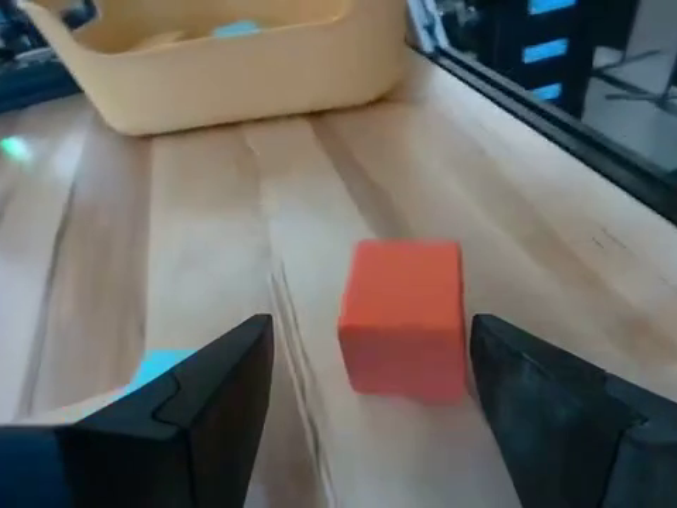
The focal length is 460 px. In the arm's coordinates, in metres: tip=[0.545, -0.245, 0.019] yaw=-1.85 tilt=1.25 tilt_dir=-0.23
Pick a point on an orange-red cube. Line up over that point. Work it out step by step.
Orange-red cube: pixel (404, 336)
Where the gripper would land: (378, 337)
Gap right in the picture ≈ 0.006 m
Gap up in the picture ≈ -0.002 m
Picture right, in the arm's axes = (cos(yaw), sin(yaw)) = (cos(-1.85), sin(-1.85)) = (-0.276, -0.961)
Picture up, in the arm's axes = (-sin(yaw), cos(yaw)) = (0.961, -0.276)
Move = gap right × picture right + gap up × picture up = 0.006 × (-0.276, -0.961) + (-0.002) × (0.961, -0.276) = (-0.004, -0.005) m
Goal = tip + move = (0.545, -0.245) + (-0.004, -0.005) = (0.541, -0.250) m
Length of the move = √((-0.004)² + (-0.005)²) = 0.006 m
Lined up already (within 0.02 m)? 0.006 < 0.02, so yes
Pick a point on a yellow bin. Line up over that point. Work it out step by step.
Yellow bin: pixel (236, 58)
Where the gripper would land: (378, 337)
Gap right in the picture ≈ -0.059 m
Gap up in the picture ≈ 0.173 m
Picture right, in the arm's axes = (cos(yaw), sin(yaw)) = (cos(-1.85), sin(-1.85)) = (-0.276, -0.961)
Picture up, in the arm's axes = (-sin(yaw), cos(yaw)) = (0.961, -0.276)
Move = gap right × picture right + gap up × picture up = -0.059 × (-0.276, -0.961) + 0.173 × (0.961, -0.276) = (0.183, 0.009) m
Goal = tip + move = (0.545, -0.245) + (0.183, 0.009) = (0.728, -0.236) m
Length of the move = √(0.183² + 0.009²) = 0.183 m
Lined up already (within 0.02 m)? 0.183 ≥ 0.02, so no
